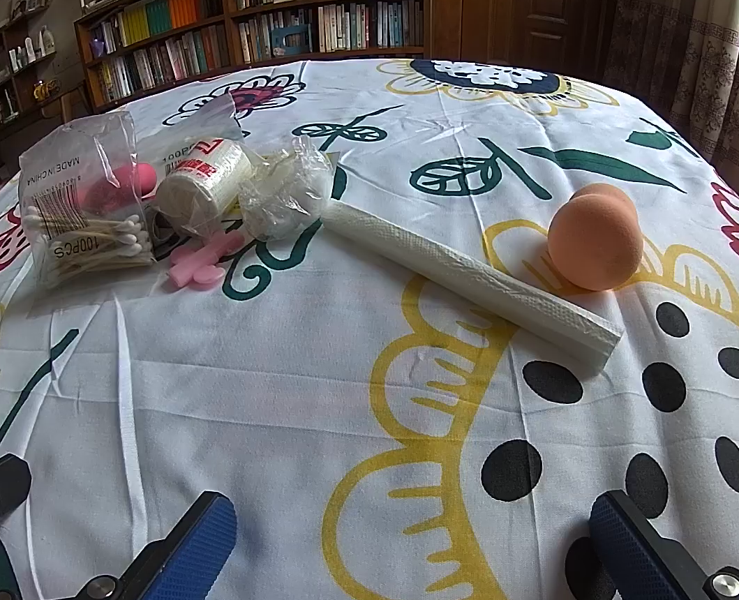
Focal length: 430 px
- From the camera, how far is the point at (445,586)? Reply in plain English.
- The z-distance from the camera to the point at (445,586) is 8.7 centimetres.
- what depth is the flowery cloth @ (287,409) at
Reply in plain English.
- The distance from the camera to the flowery cloth @ (287,409) is 13.0 centimetres.
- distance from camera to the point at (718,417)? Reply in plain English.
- In this image, the depth of the point at (718,417) is roughly 10.8 centimetres.
